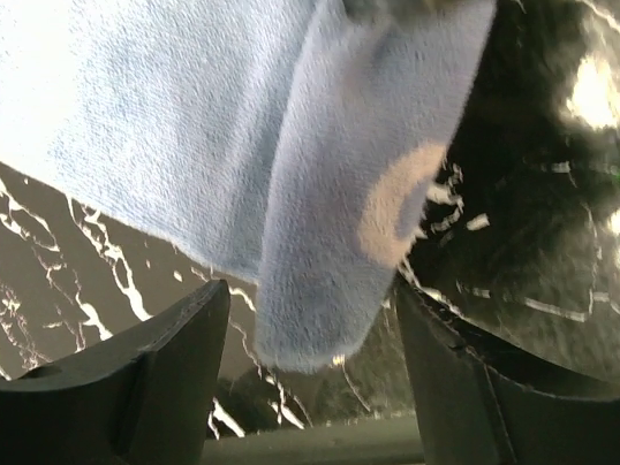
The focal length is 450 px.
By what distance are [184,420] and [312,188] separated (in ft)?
0.209

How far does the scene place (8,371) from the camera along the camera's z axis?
0.268 metres

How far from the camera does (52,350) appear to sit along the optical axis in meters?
0.243

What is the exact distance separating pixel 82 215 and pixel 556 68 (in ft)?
0.614

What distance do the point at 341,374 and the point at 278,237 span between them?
0.079 metres

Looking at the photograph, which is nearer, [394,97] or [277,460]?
[394,97]

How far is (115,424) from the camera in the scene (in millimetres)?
70

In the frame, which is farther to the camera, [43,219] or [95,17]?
[43,219]

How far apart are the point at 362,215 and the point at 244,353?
10.0cm

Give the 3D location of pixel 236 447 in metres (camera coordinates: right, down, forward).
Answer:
(-0.035, 0.103, 0.214)

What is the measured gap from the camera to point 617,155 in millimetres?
115

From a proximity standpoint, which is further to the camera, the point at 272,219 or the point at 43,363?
the point at 43,363

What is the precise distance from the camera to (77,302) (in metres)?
0.220

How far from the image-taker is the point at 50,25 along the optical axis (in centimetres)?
14.6

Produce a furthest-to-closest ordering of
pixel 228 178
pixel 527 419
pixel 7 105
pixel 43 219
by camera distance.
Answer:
pixel 43 219
pixel 7 105
pixel 228 178
pixel 527 419

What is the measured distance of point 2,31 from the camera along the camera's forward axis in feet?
0.502

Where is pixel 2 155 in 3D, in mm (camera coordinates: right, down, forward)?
(-116, -29, 171)

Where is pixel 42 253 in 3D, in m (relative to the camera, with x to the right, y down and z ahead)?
(-0.130, 0.010, 0.218)

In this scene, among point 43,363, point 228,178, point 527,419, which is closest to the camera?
point 527,419

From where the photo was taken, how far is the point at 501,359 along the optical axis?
8.4 centimetres

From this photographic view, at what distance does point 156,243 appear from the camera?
18.7cm

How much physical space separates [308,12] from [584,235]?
0.319ft

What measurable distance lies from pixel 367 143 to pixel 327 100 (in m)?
0.014
